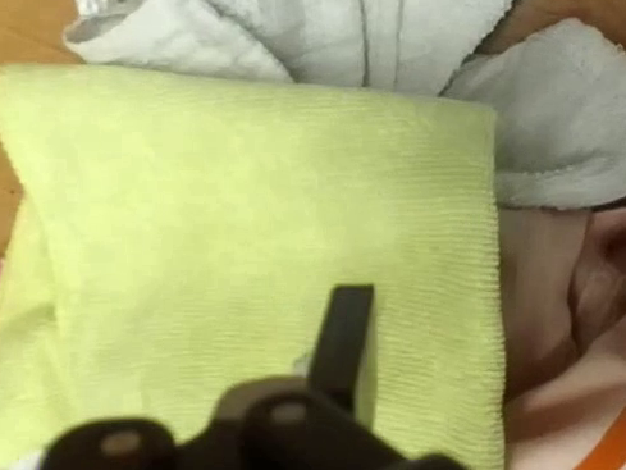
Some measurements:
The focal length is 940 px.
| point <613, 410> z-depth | 0.24 m |
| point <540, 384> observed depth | 0.26 m |
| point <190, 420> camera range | 0.29 m |
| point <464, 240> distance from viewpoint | 0.26 m |
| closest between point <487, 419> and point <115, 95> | point <487, 419> |
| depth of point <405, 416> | 0.26 m |
